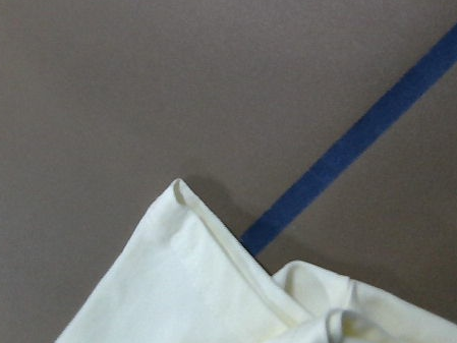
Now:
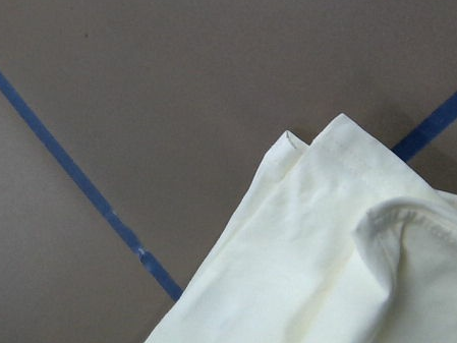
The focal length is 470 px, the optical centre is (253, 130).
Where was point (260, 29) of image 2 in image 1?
[124, 53]
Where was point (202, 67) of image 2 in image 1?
[56, 100]
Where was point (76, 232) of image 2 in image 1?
out of view
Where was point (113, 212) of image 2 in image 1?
out of view
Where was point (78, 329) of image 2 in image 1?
out of view
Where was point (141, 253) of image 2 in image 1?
out of view
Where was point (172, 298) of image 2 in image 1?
out of view
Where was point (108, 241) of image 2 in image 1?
out of view
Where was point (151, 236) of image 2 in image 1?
out of view
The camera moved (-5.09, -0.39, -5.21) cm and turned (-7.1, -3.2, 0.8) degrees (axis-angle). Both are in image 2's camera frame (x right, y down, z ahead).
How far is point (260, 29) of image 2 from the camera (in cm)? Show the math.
Same point in image 1: (124, 53)
Lens distortion: small
Without the rotation = (124, 53) rotated by (7.1, 3.2, -0.8) degrees = (147, -5)
Shift in x = 147 − 260 = -113 px
Pixels from centre = 147 − 253 = -106 px
Depth = (focal length × move right − pixels from centre × move ahead) / shift = (470 × (-5.09) − (-106) × (-5.21)) / (-113) = (-2392.3 − 552.26) / (-113) = -2944.56 / (-113) = 26.1 cm
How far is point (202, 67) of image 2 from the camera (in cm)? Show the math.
Same point in image 1: (56, 100)
Lens distortion: small
Without the rotation = (56, 100) rotated by (7.1, 3.2, -0.8) degrees = (83, 45)
Shift in x = 83 − 202 = -119 px
Pixels from centre = 83 − 253 = -170 px
Depth = (focal length × move right − pixels from centre × move ahead) / shift = (470 × (-5.09) − (-170) × (-5.21)) / (-119) = (-2392.3 − 885.7) / (-119) = -3278 / (-119) = 27.5 cm
